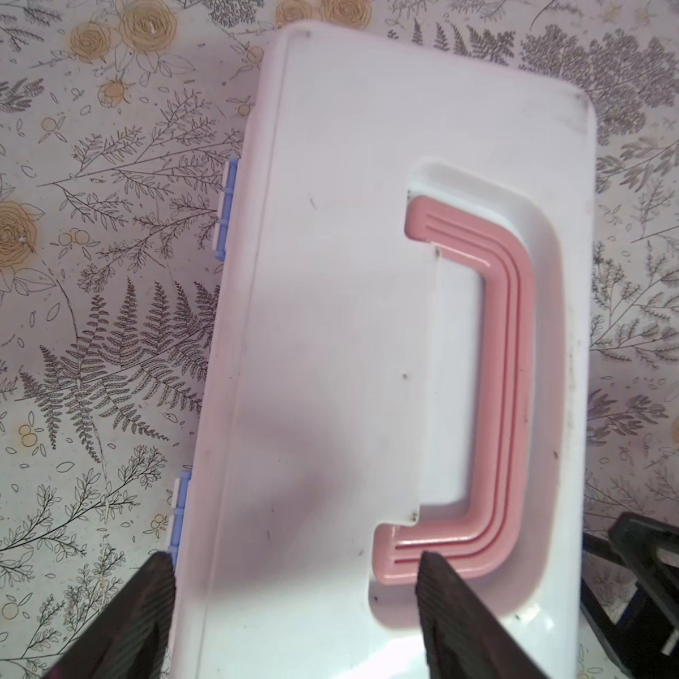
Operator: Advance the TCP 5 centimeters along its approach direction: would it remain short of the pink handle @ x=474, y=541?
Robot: no
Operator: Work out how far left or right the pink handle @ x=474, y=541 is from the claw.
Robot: Approximately 6 centimeters to the right.
